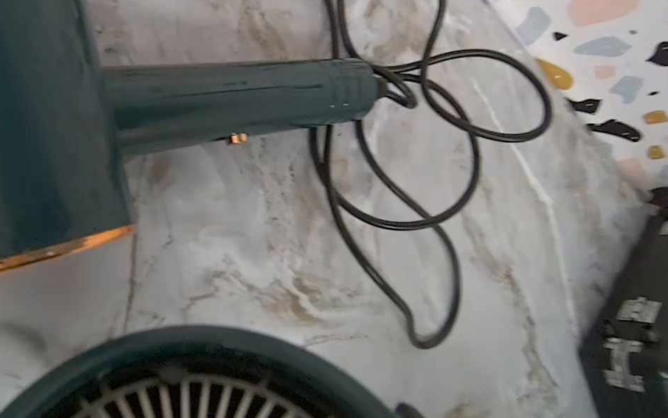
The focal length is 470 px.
### The spot at column 531, row 357 to the spot at column 40, row 189, how far, in mm? Answer in JSON.
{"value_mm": 423}

### Work out how far the spot at column 531, row 357 is from the camera's viewpoint. Answer in mm. Answer in JSON.
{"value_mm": 451}

### What's the range from the camera to the spot at column 182, row 176, in mm? Answer in JSON.
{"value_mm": 222}

### I need to know: is the spot at column 137, row 263 over 500 mm from the camera? Answer in JSON.
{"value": false}

### Which is farther away in this picture, the spot at column 76, row 129 or the spot at column 137, row 146? Answer in JSON.
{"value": "spot at column 137, row 146"}

